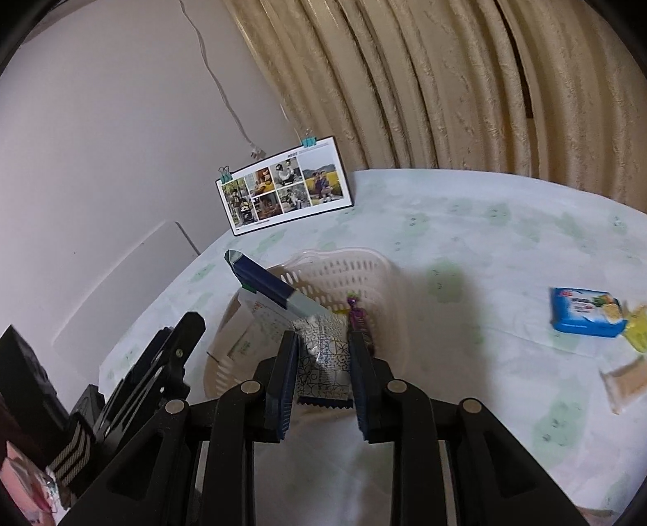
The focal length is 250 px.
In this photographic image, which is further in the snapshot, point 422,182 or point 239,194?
point 239,194

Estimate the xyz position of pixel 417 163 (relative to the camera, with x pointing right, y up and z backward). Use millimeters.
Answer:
(350, 374, -840)

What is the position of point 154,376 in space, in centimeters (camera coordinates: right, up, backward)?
(-8.5, -5.6, -9.6)

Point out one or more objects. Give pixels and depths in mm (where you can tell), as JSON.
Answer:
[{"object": "yellow sweet", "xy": [639, 332]}, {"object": "blue snack pack", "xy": [581, 311]}, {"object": "purple candy", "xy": [358, 315]}, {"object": "tan wafer packet", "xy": [627, 377]}, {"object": "dark blue box", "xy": [266, 283], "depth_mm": 207}, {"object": "pale pink basket", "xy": [344, 266], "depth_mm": 246}]

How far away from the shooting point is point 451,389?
0.171 metres

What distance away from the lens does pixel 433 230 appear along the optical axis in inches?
13.43

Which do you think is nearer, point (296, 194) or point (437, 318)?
point (437, 318)

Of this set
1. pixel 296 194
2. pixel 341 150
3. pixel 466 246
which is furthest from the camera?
pixel 341 150

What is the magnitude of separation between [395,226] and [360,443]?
0.308 m

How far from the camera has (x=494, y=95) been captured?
0.492 metres

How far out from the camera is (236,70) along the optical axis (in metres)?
0.872

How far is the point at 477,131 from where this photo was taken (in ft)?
2.137

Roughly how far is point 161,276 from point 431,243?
96.9 cm

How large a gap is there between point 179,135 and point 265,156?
17.06 inches

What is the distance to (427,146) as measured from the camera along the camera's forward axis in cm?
75.3

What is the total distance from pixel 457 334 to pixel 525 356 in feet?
0.244

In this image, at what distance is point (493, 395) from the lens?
149mm

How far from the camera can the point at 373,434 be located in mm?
60
